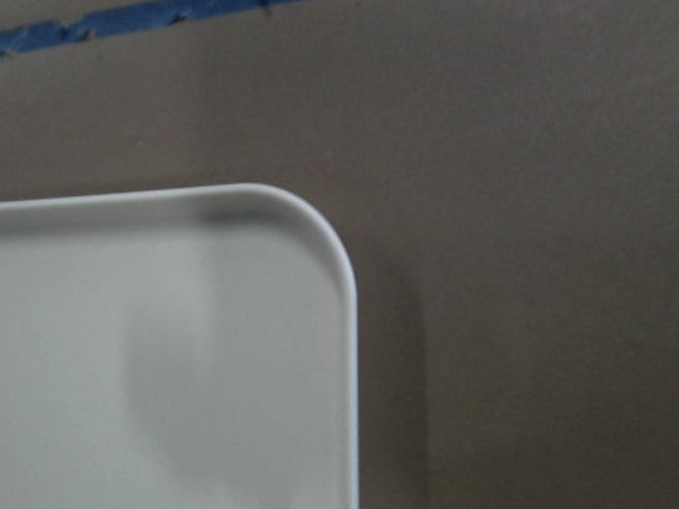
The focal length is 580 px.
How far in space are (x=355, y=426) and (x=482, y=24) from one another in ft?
0.395

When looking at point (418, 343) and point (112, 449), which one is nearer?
point (418, 343)

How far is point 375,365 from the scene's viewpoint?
17.0 centimetres

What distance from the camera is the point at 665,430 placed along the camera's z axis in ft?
0.490

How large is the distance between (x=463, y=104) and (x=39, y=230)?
0.150 m

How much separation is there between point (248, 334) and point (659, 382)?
11.5 centimetres

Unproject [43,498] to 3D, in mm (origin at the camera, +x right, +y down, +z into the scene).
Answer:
(-101, 83, 193)

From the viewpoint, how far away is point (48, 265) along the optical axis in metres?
0.203

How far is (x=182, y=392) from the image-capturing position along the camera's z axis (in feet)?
0.609

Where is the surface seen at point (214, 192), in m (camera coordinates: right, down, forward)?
(-0.038, -0.019, 0.178)

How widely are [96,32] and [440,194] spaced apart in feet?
0.447

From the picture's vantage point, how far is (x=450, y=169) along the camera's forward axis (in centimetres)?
16.8

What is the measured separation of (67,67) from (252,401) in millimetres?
137

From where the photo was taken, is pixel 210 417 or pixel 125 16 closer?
pixel 210 417

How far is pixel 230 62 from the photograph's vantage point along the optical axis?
0.623 feet

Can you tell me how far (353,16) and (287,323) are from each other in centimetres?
9.6

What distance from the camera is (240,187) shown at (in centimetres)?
17.5

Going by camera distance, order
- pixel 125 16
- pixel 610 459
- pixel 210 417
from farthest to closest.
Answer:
pixel 125 16, pixel 210 417, pixel 610 459

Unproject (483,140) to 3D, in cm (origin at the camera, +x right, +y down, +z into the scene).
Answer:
(4.1, -3.2, 16.6)

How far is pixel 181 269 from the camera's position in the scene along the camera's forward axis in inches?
7.41

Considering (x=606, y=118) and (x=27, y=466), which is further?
(x=27, y=466)

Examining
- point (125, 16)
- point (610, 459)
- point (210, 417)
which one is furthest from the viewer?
point (125, 16)

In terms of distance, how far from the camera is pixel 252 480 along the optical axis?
0.177 meters
